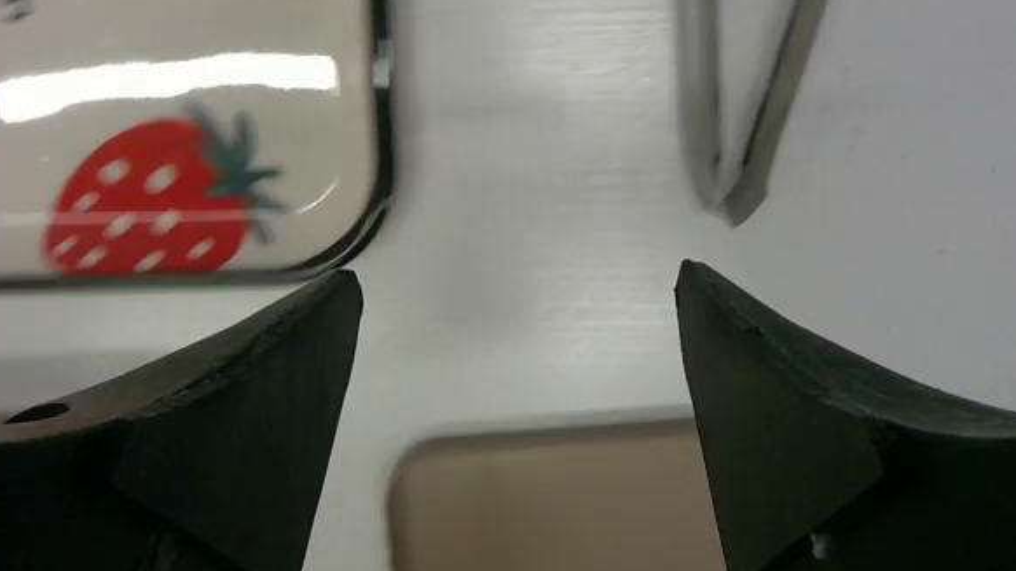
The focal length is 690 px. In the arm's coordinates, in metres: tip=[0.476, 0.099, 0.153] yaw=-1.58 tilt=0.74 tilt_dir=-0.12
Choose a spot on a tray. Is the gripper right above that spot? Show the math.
Tray: at (185, 56)
Where the gripper would land: (498, 201)
Error right in the picture: about -0.110 m
Error up in the picture: about 0.055 m
Picture right, in the arm's axes = (cos(yaw), sin(yaw)) = (cos(-1.58), sin(-1.58)) = (-0.009, -1.000)
Picture up, in the arm's axes = (-sin(yaw), cos(yaw)) = (1.000, -0.009)
Move = error right * picture right + error up * picture up = -0.110 * (-0.009, -1.000) + 0.055 * (1.000, -0.009) = (0.056, 0.110) m
Goal = tip + move = (0.476, 0.099) + (0.056, 0.110) = (0.532, 0.209) m
Length of the move = sqrt(0.056^2 + 0.110^2) = 0.123 m
Lined up (within 0.02 m)? 0.123 >= 0.02, so no
